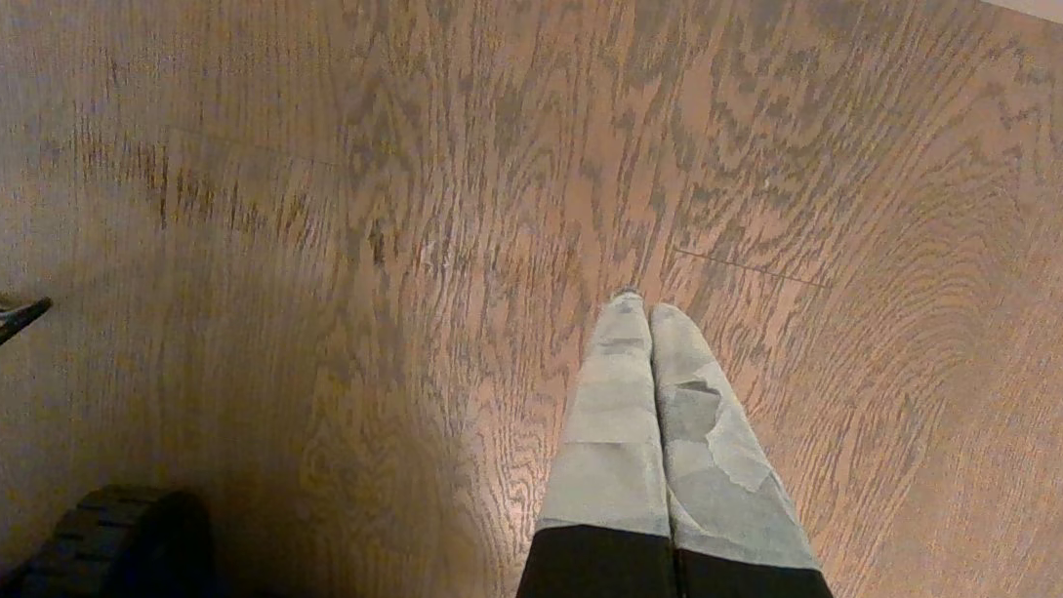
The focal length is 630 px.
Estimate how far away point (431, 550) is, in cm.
54.6
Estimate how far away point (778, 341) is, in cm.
49.0
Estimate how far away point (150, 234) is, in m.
0.464
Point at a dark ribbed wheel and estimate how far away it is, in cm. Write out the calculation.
Location: (125, 559)
Edges: (49, 540), (212, 558)
Size in the image = √((212 - 49)² + (558 - 540)²) = 164 px
Real size ≈ 12.1 cm
Depth = focal length · real size / size in the image = 630 · 12.1 / 164 = 46.5 cm
